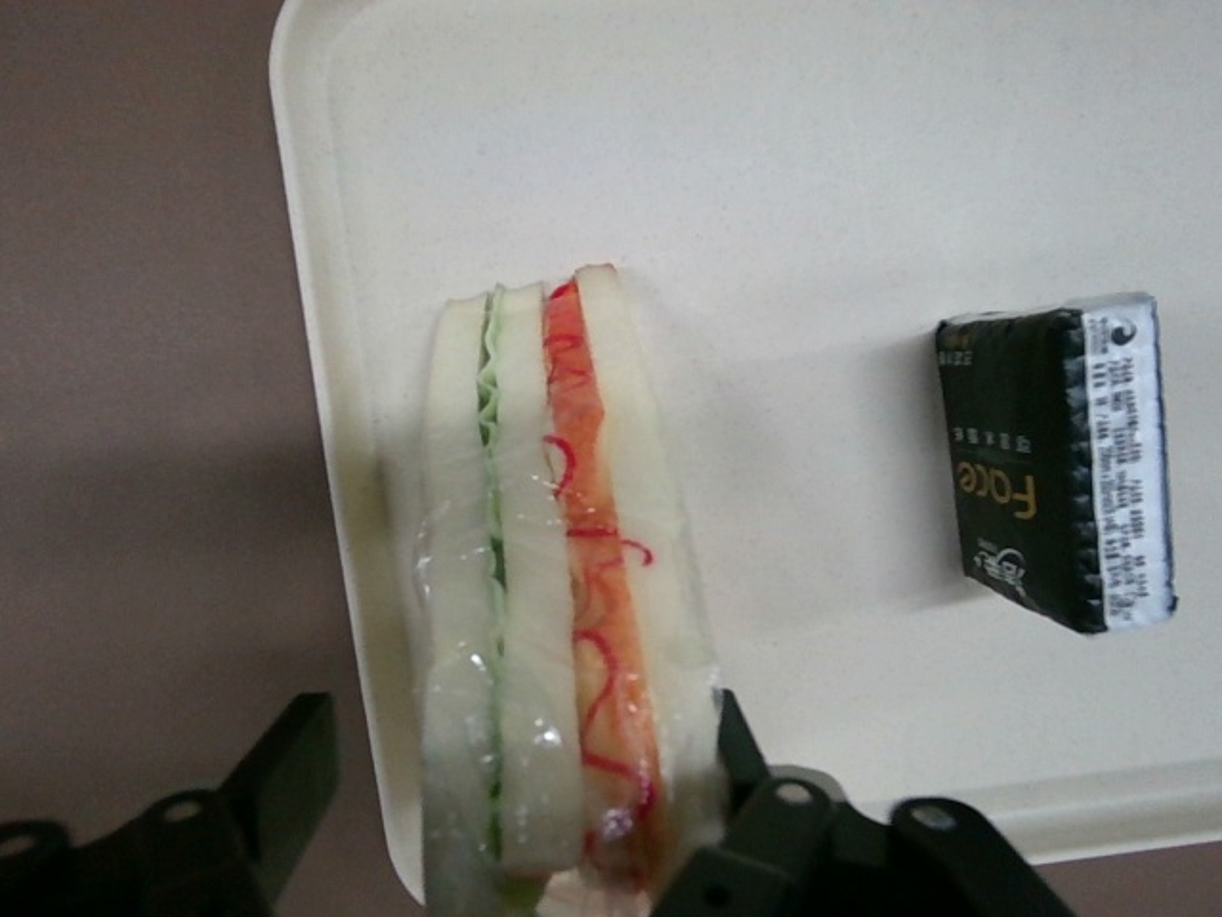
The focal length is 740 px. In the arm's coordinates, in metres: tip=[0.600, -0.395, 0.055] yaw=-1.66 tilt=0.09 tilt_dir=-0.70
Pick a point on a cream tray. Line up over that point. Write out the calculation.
Cream tray: at (802, 230)
Where the gripper would land: (561, 705)
Offset right in the image ≈ 0.067 m
Offset up in the image ≈ 0.113 m
Image right, in the arm's axes = (cos(yaw), sin(yaw)) = (cos(-1.66), sin(-1.66)) = (-0.089, -0.996)
Image up, in the arm's axes = (-sin(yaw), cos(yaw)) = (0.996, -0.089)
Move = offset right × image right + offset up × image up = 0.067 × (-0.089, -0.996) + 0.113 × (0.996, -0.089) = (0.107, -0.077) m
Target = tip + move = (0.600, -0.395) + (0.107, -0.077) = (0.707, -0.472) m
Distance to move = √(0.107² + (-0.077)²) = 0.132 m
Lined up to begin with (within 0.02 m)? 0.132 ≥ 0.02, so no
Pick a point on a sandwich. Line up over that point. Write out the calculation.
Sandwich: at (556, 652)
Where the gripper would land: (561, 705)
Offset right in the image ≈ 0.000 m
Offset up in the image ≈ 0.025 m
Image right, in the arm's axes = (cos(yaw), sin(yaw)) = (cos(-1.66), sin(-1.66)) = (-0.089, -0.996)
Image up, in the arm's axes = (-sin(yaw), cos(yaw)) = (0.996, -0.089)
Move = offset right × image right + offset up × image up = 0.000 × (-0.089, -0.996) + 0.025 × (0.996, -0.089) = (0.025, -0.002) m
Target = tip + move = (0.600, -0.395) + (0.025, -0.002) = (0.625, -0.397) m
Distance to move = √(0.025² + (-0.002)²) = 0.025 m
Lined up to begin with (within 0.02 m)? 0.025 ≥ 0.02, so no
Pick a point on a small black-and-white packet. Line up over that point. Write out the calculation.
Small black-and-white packet: at (1054, 465)
Where the gripper would land: (561, 705)
Offset right in the image ≈ 0.111 m
Offset up in the image ≈ 0.051 m
Image right, in the arm's axes = (cos(yaw), sin(yaw)) = (cos(-1.66), sin(-1.66)) = (-0.089, -0.996)
Image up, in the arm's axes = (-sin(yaw), cos(yaw)) = (0.996, -0.089)
Move = offset right × image right + offset up × image up = 0.111 × (-0.089, -0.996) + 0.051 × (0.996, -0.089) = (0.041, -0.115) m
Target = tip + move = (0.600, -0.395) + (0.041, -0.115) = (0.641, -0.510) m
Distance to move = √(0.041² + (-0.115)²) = 0.122 m
Lined up to begin with (within 0.02 m)? 0.122 ≥ 0.02, so no
